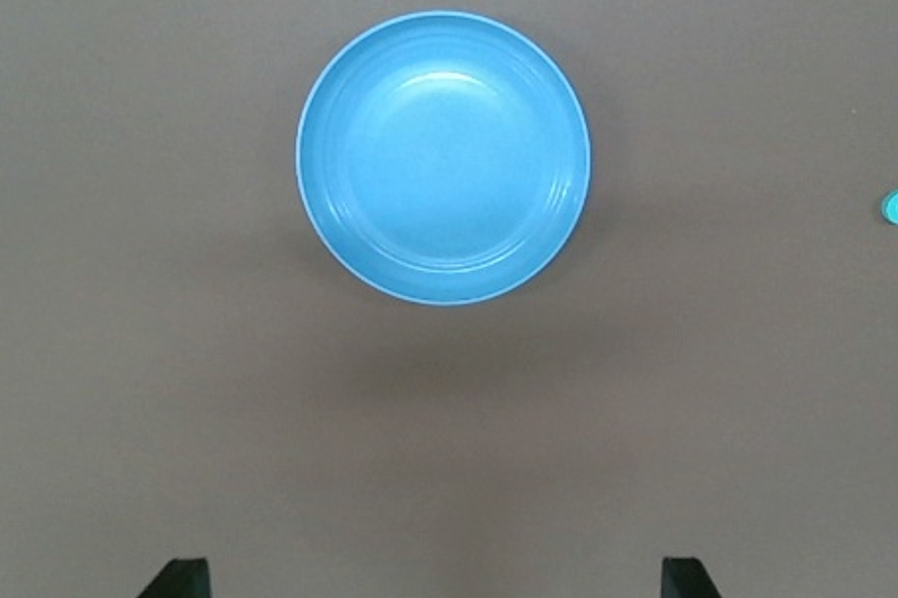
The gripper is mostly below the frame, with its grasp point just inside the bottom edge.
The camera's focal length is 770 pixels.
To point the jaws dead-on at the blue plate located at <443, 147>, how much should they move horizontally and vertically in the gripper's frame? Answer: It's 2.0 centimetres left and 12.5 centimetres up.
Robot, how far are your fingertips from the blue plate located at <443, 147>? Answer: It measures 39.6 centimetres.
